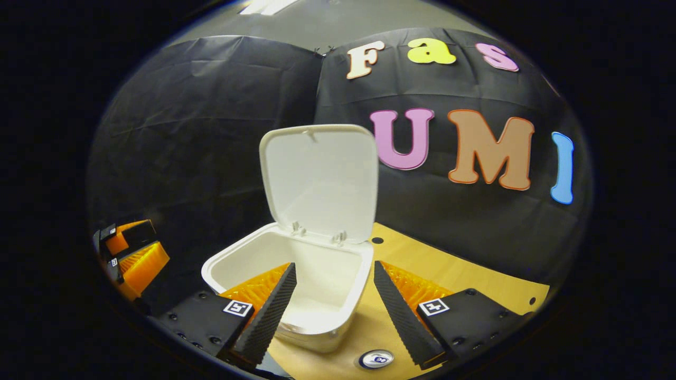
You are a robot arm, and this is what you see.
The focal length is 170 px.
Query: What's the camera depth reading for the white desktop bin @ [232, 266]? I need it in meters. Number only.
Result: 0.212
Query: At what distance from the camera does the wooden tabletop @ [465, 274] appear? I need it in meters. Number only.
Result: 0.483
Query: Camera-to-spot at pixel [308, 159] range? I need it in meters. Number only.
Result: 0.237
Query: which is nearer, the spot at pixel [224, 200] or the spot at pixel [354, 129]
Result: spot at pixel [354, 129]
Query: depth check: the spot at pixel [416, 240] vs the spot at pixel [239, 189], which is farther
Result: spot at pixel [239, 189]
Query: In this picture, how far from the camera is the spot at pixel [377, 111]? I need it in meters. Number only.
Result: 0.735
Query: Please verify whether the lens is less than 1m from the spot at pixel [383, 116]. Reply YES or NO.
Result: YES
